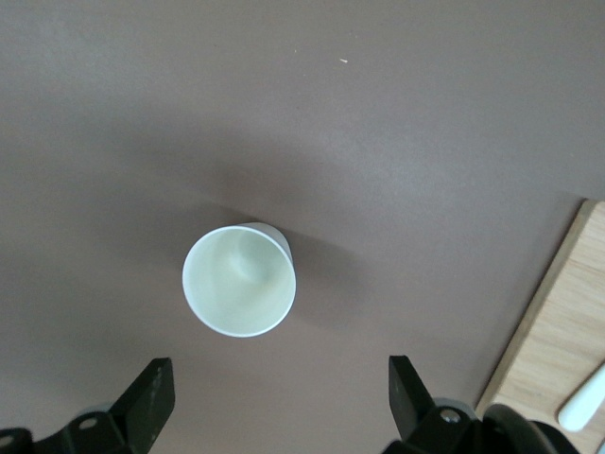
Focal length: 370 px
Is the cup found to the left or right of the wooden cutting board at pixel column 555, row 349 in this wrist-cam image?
Left.
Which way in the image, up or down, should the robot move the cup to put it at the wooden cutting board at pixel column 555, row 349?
Down.
